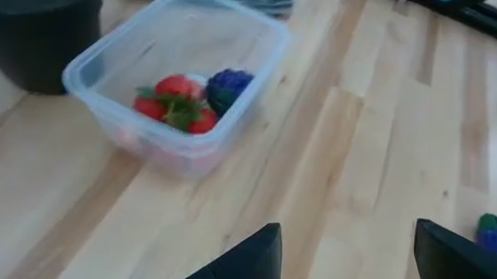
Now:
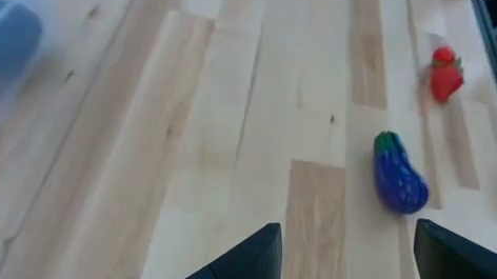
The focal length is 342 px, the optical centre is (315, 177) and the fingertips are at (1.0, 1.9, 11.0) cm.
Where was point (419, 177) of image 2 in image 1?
out of view
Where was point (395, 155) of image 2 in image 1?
out of view
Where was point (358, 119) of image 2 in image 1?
[465, 198]
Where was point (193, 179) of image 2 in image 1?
[344, 218]
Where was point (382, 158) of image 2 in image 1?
[485, 235]
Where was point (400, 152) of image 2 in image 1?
out of view
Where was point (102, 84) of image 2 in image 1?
[287, 135]
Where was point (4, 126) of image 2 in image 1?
[228, 155]
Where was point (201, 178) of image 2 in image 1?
[349, 218]
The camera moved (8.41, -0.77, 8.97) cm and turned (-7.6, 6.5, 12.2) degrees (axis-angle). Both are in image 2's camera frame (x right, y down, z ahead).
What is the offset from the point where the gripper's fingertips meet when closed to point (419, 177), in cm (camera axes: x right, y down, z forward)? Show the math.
Match in image 1: out of view, so can't triangulate
Estimated depth ~ 26.3 cm
Right of the camera = (x - centre x) * depth / focal length = (419 - 315) * 26.3 / 342 = 8.0 cm
Down from the camera = (y - centre y) * depth / focal length = (177 - 177) * 26.3 / 342 = 0.0 cm
From the fingertips = (right, down, depth) - fingertips = (8.0, 0.0, 26.3) - (1.0, 1.9, 11.0) = (7.0, -1.9, 15.3) cm
Between the fingers? no
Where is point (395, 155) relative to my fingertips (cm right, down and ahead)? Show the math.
Match in image 1: out of view, so can't triangulate
Estimated depth ~ 27.4 cm
Right of the camera = (x - centre x) * depth / focal length = (395 - 315) * 27.4 / 342 = 6.4 cm
Down from the camera = (y - centre y) * depth / focal length = (155 - 177) * 27.4 / 342 = -1.8 cm
From the fingertips = (right, down, depth) - fingertips = (6.4, -1.8, 27.4) - (1.0, 1.9, 11.0) = (5.4, -3.7, 16.4) cm
Between the fingers? no
